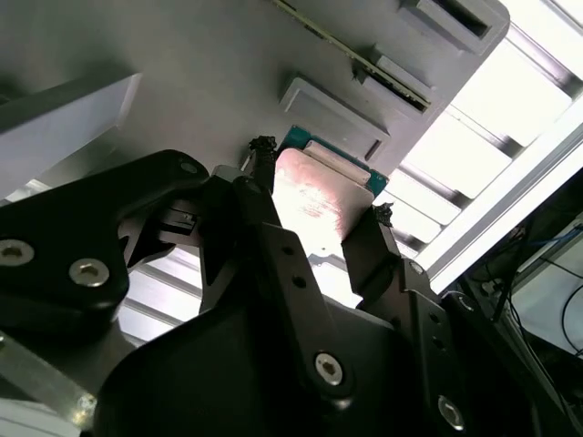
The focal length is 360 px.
1. Say whether the spot at pixel (288, 311) is located less than 10 cm from the camera that shot this.
yes
2. Work out how much farther the spot at pixel (544, 342) lies from the camera than the spot at pixel (395, 198) does.
115.1 cm
3. Tell me how far into the scene the spot at pixel (144, 202) sits, measured from the camera.
8.8 cm
4. What distance is the spot at pixel (251, 45) from the camera at?
17.4 cm
